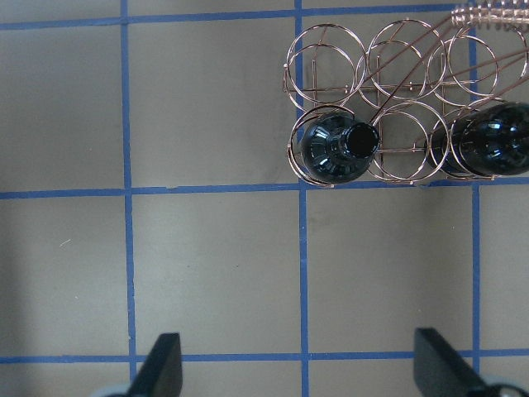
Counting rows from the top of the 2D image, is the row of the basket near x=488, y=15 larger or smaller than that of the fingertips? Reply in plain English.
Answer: The row number is smaller for the basket near x=488, y=15.
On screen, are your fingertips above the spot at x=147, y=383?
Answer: Yes.
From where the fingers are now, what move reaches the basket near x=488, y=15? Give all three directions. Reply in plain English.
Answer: The displacement from the fingertips to the basket near x=488, y=15 in the end-effector frame is 4.3 in to the right, 6.1 in up and 2.5 in forward.
